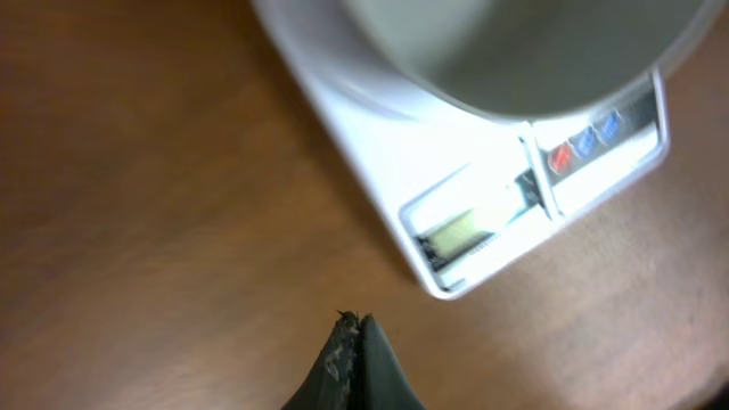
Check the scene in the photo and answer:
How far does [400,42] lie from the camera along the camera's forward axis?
131 millimetres

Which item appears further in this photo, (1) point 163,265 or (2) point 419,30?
(1) point 163,265

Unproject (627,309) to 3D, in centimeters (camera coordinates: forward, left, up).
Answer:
(24.1, -17.3, -6.8)

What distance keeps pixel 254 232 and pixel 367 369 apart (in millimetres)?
126

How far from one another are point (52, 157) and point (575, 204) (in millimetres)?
247

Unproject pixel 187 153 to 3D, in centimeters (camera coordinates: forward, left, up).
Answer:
(16.4, 7.9, 2.3)

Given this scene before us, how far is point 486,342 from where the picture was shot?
0.223 m

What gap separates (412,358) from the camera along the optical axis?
0.215 meters

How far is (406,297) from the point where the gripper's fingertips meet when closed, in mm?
113

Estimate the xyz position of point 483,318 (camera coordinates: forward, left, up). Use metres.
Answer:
(0.219, -0.070, -0.067)

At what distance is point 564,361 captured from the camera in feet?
0.790

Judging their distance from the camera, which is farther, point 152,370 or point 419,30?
point 152,370

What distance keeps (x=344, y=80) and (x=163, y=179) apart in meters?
0.094

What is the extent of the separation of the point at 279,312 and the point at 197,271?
1.79 inches

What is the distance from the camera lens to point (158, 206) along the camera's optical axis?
16.7 centimetres

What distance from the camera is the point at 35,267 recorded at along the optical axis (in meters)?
0.162

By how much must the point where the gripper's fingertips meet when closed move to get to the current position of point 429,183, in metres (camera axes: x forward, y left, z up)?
(0.072, -0.030, 0.044)

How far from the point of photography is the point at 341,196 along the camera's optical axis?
0.183 m

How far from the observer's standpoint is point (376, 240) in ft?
0.632

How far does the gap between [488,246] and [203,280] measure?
0.142 meters

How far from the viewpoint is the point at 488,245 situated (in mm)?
188

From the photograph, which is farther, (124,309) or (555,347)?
(555,347)

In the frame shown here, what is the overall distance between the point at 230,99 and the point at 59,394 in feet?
0.541

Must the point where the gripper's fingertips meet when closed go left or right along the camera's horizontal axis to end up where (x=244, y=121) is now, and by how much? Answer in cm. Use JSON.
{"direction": "left", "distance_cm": 5.3}

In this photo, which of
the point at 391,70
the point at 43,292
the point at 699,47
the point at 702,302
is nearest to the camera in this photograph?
the point at 391,70

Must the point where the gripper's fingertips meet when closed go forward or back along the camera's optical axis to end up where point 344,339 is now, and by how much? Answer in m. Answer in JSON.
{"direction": "back", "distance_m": 0.017}

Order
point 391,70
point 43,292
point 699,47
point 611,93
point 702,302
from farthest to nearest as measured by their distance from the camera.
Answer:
1. point 702,302
2. point 699,47
3. point 43,292
4. point 391,70
5. point 611,93
